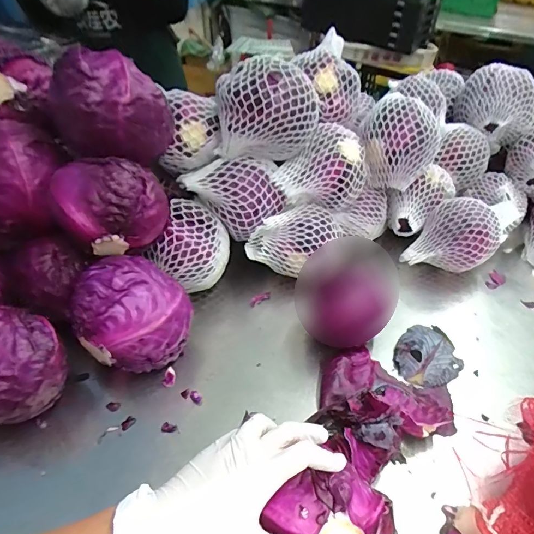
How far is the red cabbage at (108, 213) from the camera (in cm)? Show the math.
Edge pixels: (49, 204), (169, 204)
Physical size: about 14.4 cm
Size in pixels = 169 - 49 = 120 px
Focal length: about 400 px
Depth = focal length * physical size / size in pixels = 400 * 14.4 / 120 = 48.0 cm
